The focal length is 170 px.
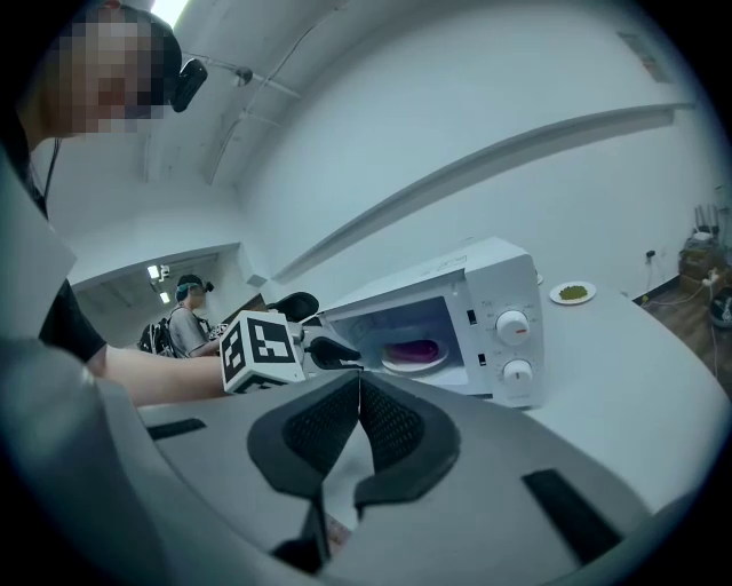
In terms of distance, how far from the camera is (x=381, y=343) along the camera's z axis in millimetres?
549

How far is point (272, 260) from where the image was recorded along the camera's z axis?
83.13 inches

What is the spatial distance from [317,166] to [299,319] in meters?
1.391

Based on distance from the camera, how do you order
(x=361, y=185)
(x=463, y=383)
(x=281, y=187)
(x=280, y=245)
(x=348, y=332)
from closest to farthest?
(x=463, y=383) < (x=348, y=332) < (x=361, y=185) < (x=281, y=187) < (x=280, y=245)

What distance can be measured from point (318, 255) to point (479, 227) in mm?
1537

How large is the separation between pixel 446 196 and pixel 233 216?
8.859 feet

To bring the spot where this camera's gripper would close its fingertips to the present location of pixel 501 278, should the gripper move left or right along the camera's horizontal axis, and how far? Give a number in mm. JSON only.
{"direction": "right", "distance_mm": 162}

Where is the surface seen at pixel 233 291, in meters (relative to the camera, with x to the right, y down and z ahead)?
(-2.587, 0.083, 2.967)

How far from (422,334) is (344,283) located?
4.417 ft

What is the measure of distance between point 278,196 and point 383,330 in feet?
6.379

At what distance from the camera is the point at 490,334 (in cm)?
19.1

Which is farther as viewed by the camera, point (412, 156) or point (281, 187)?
point (281, 187)

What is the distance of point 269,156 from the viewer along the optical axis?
1.621 metres

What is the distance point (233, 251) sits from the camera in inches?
88.47

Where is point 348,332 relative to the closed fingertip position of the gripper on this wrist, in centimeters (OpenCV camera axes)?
(-3.7, 7.4, 36.6)

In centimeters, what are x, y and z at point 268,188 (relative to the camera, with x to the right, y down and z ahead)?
(-116.3, -120.2, 177.7)

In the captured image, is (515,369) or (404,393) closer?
(404,393)

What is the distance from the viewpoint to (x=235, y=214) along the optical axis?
2091 millimetres

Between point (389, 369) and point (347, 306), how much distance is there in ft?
0.631

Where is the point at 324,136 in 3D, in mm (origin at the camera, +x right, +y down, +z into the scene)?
(-359, -1358, 1249)

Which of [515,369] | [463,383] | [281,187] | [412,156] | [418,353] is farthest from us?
[281,187]

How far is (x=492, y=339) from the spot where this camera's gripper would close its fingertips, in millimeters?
194

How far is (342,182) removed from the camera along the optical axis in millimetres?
1322

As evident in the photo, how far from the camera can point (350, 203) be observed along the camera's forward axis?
1.349 meters

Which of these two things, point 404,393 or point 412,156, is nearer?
point 404,393

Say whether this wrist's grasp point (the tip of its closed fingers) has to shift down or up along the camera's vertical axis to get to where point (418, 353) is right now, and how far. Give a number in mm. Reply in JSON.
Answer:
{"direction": "down", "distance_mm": 96}

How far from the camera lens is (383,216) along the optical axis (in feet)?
4.525
